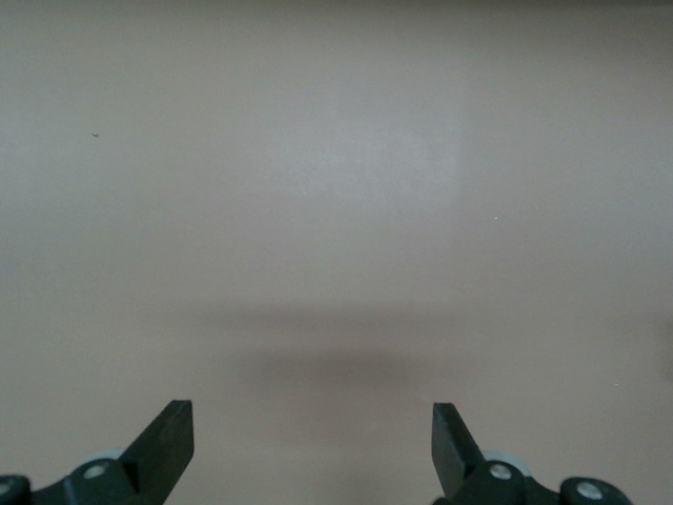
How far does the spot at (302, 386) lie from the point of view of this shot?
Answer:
Around 61.0 centimeters.
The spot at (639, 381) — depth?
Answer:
Around 59.9 centimeters.
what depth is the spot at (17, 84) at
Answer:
Around 57.4 centimeters.
